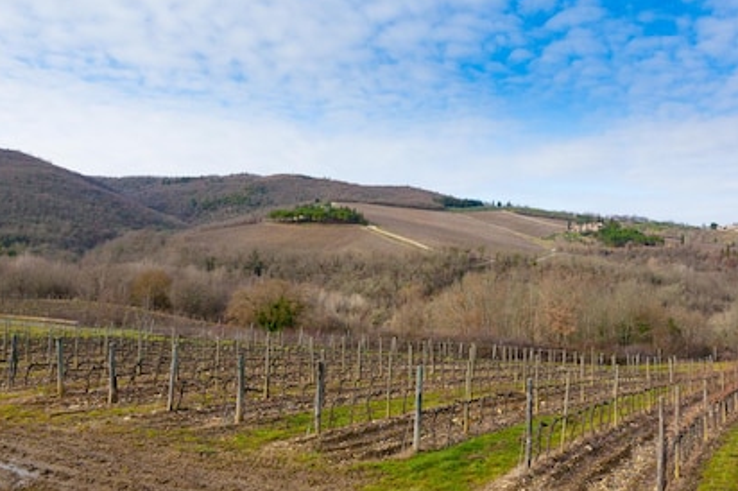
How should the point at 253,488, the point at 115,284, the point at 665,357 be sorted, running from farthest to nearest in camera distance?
the point at 115,284 → the point at 665,357 → the point at 253,488

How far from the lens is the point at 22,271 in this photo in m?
75.8

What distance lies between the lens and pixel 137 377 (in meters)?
27.2

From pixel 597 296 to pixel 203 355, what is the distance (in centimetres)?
4207

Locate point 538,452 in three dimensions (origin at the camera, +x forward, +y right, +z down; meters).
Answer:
(13.57, 3.88, 4.74)

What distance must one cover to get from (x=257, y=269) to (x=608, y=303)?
4471 centimetres

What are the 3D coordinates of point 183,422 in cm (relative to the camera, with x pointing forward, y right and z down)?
(1801, -525, 508)

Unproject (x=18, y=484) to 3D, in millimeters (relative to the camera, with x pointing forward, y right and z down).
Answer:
(12050, -6482, 4477)

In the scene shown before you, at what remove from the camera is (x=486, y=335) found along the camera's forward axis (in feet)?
182

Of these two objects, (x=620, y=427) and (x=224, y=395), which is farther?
(x=224, y=395)

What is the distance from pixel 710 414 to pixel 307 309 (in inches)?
1744

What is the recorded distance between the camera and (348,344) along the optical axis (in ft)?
163

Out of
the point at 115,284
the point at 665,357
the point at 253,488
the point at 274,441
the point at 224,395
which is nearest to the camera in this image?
the point at 253,488

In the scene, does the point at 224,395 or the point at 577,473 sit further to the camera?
the point at 224,395

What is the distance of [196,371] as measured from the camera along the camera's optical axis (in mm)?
28049

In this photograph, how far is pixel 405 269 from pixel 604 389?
150 feet

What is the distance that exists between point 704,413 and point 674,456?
14.6ft

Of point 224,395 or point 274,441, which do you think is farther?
point 224,395

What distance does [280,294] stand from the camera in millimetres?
57836

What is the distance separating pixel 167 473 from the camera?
12853mm

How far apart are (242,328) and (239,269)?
83.4ft

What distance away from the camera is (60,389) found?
70.4 feet

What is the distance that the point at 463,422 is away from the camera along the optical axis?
1851 centimetres
